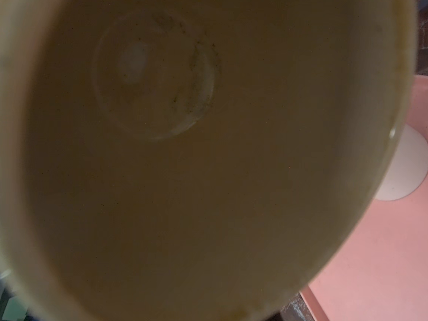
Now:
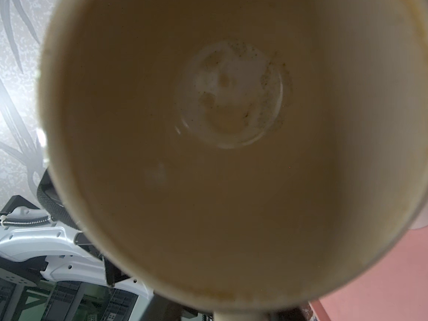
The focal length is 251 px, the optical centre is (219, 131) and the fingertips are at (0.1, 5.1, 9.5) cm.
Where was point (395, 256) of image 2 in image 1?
[372, 228]
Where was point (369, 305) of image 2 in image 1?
[349, 277]
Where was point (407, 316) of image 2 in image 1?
[385, 284]
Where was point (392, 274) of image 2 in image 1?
[371, 246]
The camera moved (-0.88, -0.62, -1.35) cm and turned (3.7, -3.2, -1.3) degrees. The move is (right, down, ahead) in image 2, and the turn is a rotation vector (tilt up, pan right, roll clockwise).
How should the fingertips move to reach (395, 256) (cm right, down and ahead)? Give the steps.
In image 1: (372, 228)
Lens distortion: small
Without the rotation = (372, 228) rotated by (-3.7, 3.2, 1.3) degrees = (394, 255)
Shift in x = 394 − 395 = -1 px, too small to triangulate
Depth by eye ≈ 26.1 cm
Right of the camera ≈ 18.4 cm
Down from the camera ≈ 12.1 cm
Offset = (right, down, depth) − fingertips = (18.4, 12.1, 26.1) − (0.1, 5.1, 9.5) = (18.3, 7.0, 16.6) cm
Between the fingers? no
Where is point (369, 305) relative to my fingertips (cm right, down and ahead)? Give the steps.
In image 1: (349, 277)
Lens distortion: small
Without the rotation = (349, 277) rotated by (-3.7, 3.2, 1.3) degrees = (370, 308)
Shift in y = 308 − 305 = 3 px, too small to triangulate
Depth by eye ≈ 26.4 cm
Right of the camera ≈ 15.8 cm
Down from the camera ≈ 17.1 cm
Offset = (right, down, depth) − fingertips = (15.8, 17.1, 26.4) − (0.1, 5.1, 9.5) = (15.7, 12.0, 16.9) cm
Between the fingers? no
